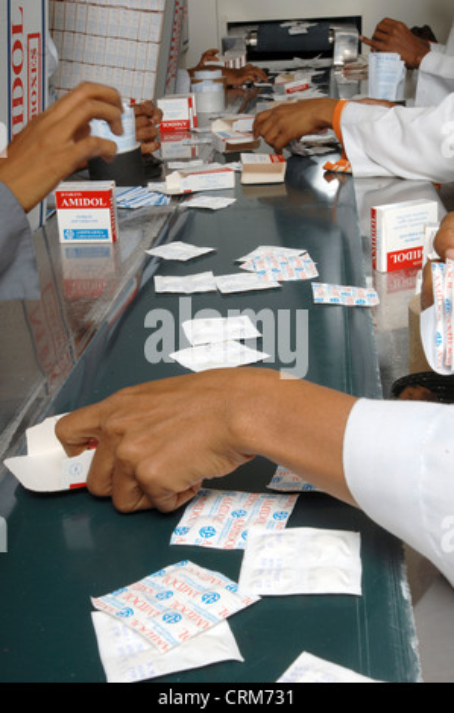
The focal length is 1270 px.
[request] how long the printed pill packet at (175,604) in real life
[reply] around 111 millimeters
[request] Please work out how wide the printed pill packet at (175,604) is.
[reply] around 54 millimeters
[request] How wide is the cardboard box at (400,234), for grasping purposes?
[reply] around 94 millimeters
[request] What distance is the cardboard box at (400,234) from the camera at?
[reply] around 1439 millimeters
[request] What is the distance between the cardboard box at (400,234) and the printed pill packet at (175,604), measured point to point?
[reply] around 680 millimeters
